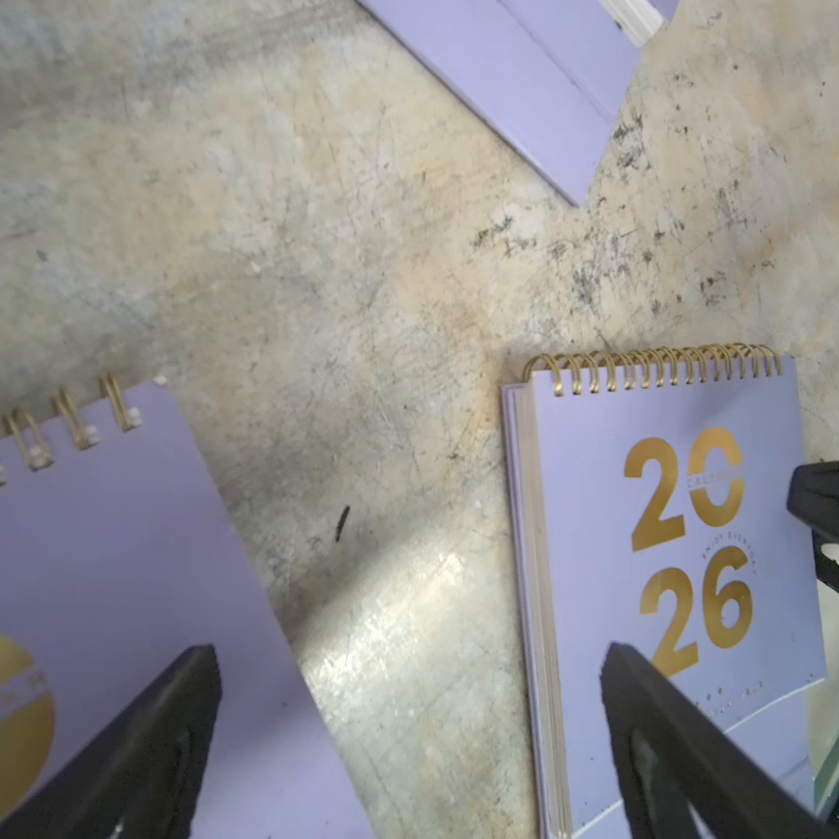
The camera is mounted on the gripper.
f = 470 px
How big is the sideways gap from the hand to the gold spiral seen at 719,362, and which way (cm)? No need to be exact. Say it as you would aloud.
Right: twelve centimetres.

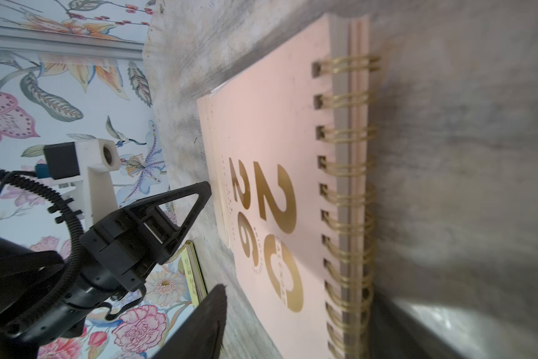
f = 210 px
How big is the sideways gap from the hand to the ribbed black hose seen at 73,260, and which way (cm)? No need to be exact. Say it as you would aloud.
Left: twenty centimetres.

